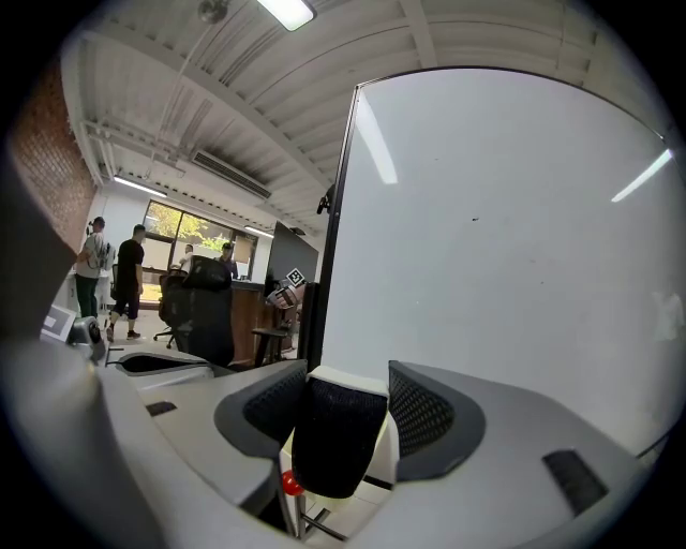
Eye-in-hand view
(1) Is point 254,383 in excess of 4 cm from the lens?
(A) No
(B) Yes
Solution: B
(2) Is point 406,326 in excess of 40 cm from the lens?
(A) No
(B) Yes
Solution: A
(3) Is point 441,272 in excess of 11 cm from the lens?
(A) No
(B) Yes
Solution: B
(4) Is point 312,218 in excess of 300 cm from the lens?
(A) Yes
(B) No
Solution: A
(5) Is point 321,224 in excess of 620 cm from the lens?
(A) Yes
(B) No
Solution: B
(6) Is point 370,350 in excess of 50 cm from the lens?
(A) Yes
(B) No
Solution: B
